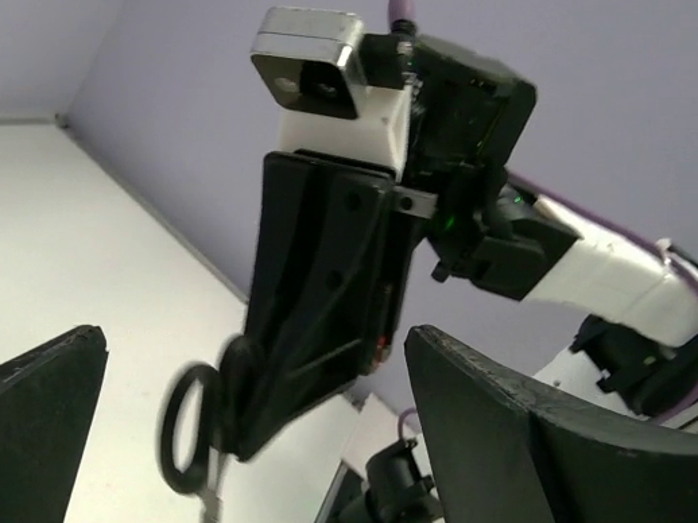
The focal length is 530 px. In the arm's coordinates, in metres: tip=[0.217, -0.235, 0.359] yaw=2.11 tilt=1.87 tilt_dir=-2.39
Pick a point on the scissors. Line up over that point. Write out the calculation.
Scissors: pixel (224, 387)
Where the gripper would land: (188, 415)
Gap right in the image ~ 0.013 m
Gap up in the image ~ 0.024 m
Image right, in the arm's axes = (cos(yaw), sin(yaw)) = (cos(2.11), sin(2.11)) = (-0.513, 0.858)
Image up, in the arm's axes = (-sin(yaw), cos(yaw)) = (-0.858, -0.513)
Move = gap right * image right + gap up * image up = 0.013 * (-0.513, 0.858) + 0.024 * (-0.858, -0.513) = (-0.027, -0.001) m
Target = tip + move = (0.217, -0.235) + (-0.027, -0.001) = (0.190, -0.236) m
Distance to move = sqrt((-0.027)**2 + (-0.001)**2) = 0.027 m
Already lined up (within 0.02 m)? 0.027 >= 0.02, so no
